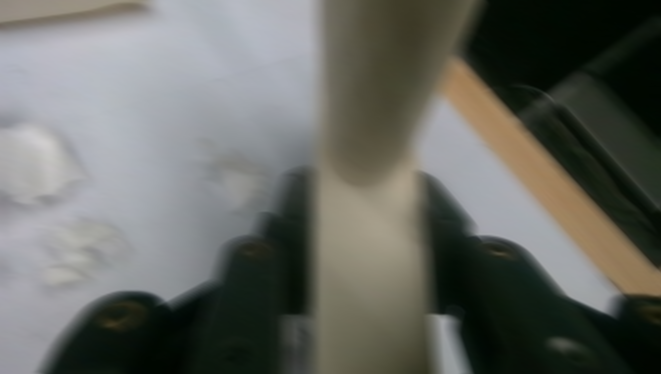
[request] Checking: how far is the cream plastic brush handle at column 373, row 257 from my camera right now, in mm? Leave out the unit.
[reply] 81
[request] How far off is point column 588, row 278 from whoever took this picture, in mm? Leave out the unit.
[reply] 228
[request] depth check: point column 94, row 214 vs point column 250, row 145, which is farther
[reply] point column 250, row 145
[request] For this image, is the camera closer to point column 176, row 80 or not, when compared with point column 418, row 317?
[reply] no
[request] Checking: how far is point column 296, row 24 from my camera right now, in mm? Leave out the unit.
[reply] 239
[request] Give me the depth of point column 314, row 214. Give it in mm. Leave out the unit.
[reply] 87
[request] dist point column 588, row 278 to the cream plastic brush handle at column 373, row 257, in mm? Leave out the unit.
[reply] 226
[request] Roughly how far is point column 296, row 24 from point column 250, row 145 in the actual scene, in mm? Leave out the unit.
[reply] 114
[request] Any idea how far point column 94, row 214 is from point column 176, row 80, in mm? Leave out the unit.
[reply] 82
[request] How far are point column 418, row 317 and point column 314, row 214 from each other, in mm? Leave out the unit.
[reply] 34
